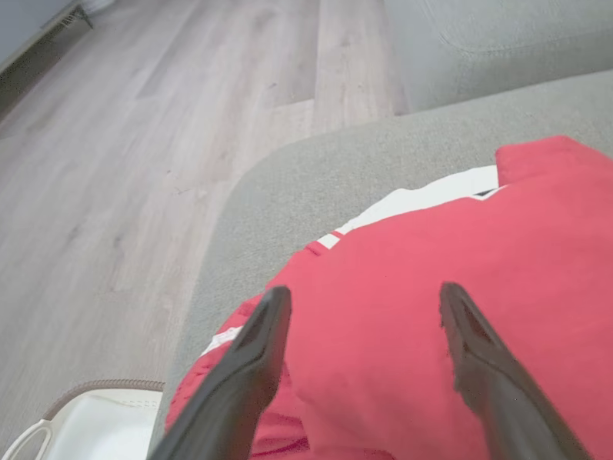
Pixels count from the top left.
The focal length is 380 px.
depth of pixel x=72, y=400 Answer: around 21.4 in
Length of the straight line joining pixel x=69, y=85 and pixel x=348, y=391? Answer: around 89.1 in
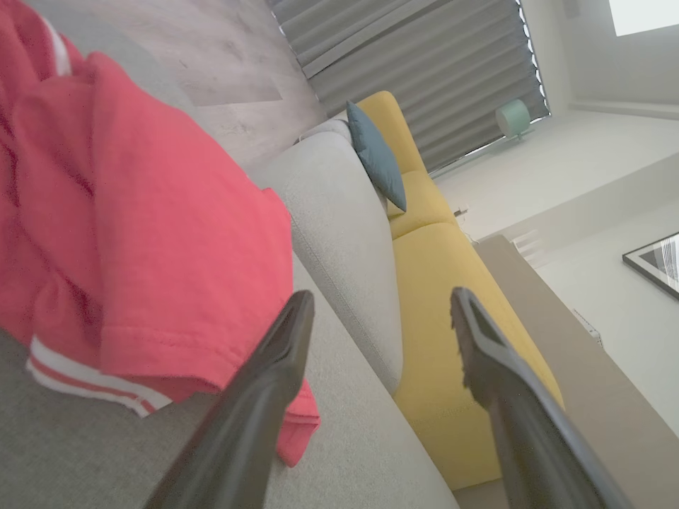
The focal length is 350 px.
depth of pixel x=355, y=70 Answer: around 135.4 in
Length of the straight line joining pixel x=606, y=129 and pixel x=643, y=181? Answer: around 36.6 in
